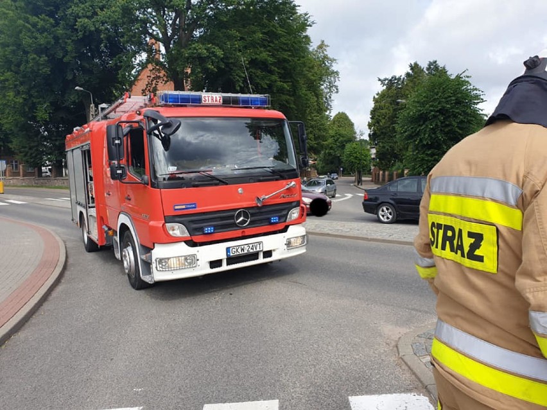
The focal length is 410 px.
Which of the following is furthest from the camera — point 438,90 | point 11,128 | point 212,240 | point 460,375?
point 11,128

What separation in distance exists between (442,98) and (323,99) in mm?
32430

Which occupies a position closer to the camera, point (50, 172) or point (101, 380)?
point (101, 380)

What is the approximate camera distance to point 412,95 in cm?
2036

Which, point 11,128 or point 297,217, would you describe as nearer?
point 297,217

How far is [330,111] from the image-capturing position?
2106 inches

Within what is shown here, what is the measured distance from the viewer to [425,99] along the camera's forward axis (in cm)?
1889

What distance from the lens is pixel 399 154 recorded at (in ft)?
151

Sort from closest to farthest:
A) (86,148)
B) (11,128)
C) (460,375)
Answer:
(460,375)
(86,148)
(11,128)

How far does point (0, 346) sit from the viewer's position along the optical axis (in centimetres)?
456

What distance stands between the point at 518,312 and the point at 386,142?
161ft

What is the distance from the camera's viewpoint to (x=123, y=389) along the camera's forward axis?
11.5ft

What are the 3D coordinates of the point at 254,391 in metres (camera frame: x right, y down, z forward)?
(-0.15, 1.52, 3.36)

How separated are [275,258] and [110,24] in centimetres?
3042

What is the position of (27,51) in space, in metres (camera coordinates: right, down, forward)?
(-20.02, -12.48, 33.59)

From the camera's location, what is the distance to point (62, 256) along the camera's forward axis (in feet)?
29.0

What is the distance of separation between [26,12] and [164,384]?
40035mm

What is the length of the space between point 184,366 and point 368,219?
12.4m

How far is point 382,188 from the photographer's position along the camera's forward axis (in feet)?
46.4

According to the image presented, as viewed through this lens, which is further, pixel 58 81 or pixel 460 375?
pixel 58 81

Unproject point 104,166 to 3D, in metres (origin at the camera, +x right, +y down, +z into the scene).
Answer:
(-3.01, -0.69, 7.36)

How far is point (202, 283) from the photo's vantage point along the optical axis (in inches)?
261

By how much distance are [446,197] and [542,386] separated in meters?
0.74
